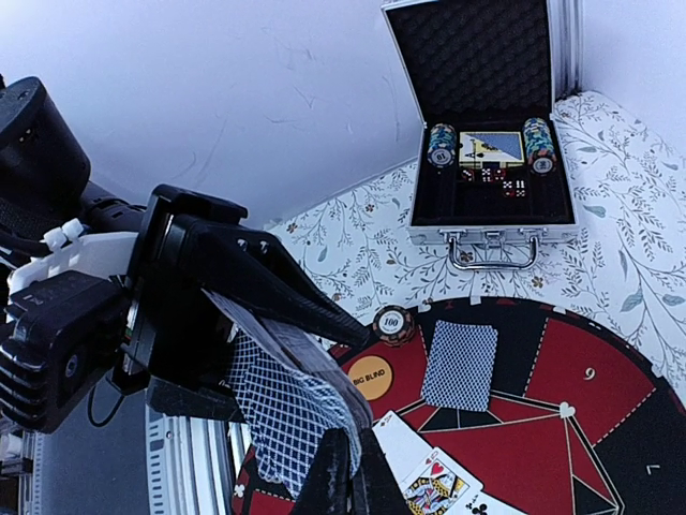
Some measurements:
**Question:** How far does point (386, 30) lie from the point of view of this shot?
**Answer:** Close to 44.3 cm.

**Question:** From the viewpoint of this shot, is point (504, 111) under 70 cm away?
**Answer:** Yes

**Question:** Using depth, how far is point (502, 30) from point (138, 40)?
**Answer:** Straight line: 46.4 cm.

**Question:** What distance separates point (56, 165) from the camera?
**Answer:** Point (56, 165) sits about 13.0 cm away.

**Question:** Need the farther of point (502, 30) and point (409, 466) from the camera.
**Answer:** My answer is point (502, 30).

**Question:** Which of point (138, 40) or point (599, 439) is the shorter distance from the camera?
**Answer:** It's point (599, 439).

